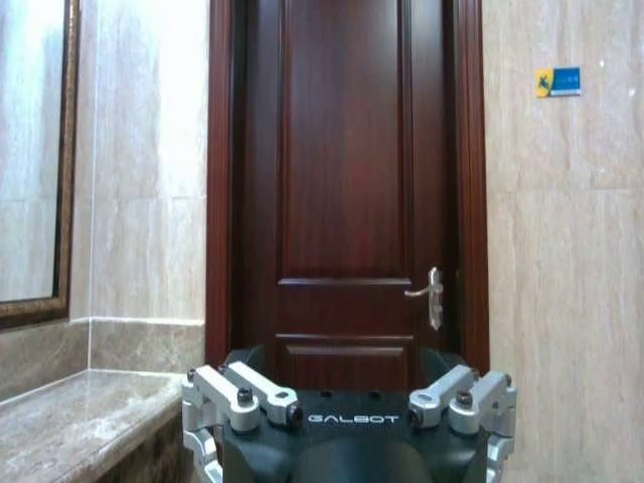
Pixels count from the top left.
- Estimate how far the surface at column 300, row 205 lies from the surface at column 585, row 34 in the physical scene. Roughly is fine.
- 96 cm.
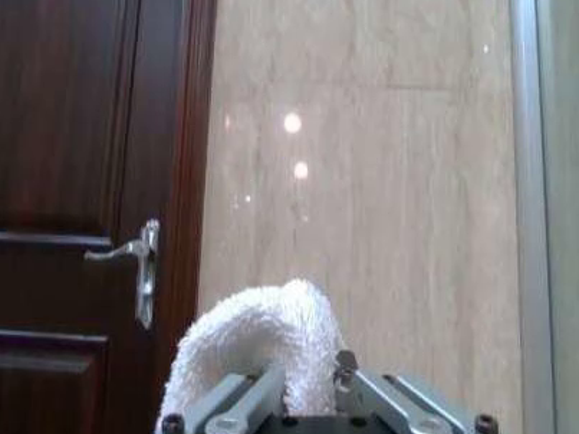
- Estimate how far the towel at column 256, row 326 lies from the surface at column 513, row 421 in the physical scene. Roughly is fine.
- 68 cm.
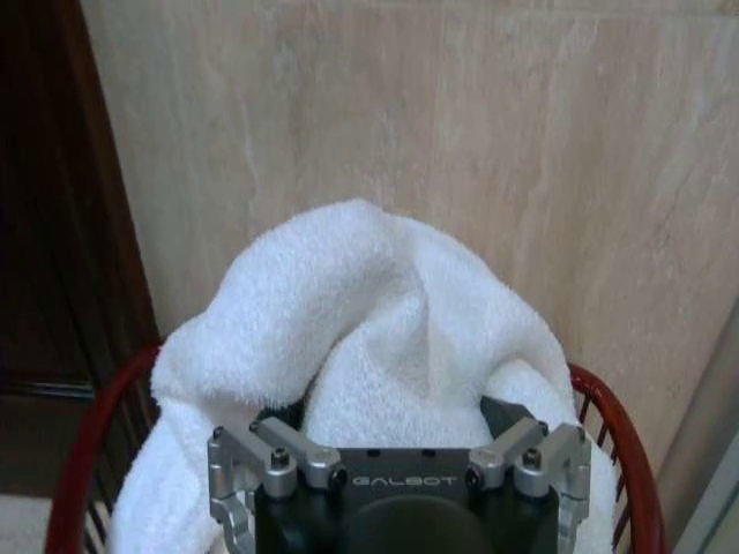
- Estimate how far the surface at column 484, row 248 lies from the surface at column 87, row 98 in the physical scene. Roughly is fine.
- 32 cm.
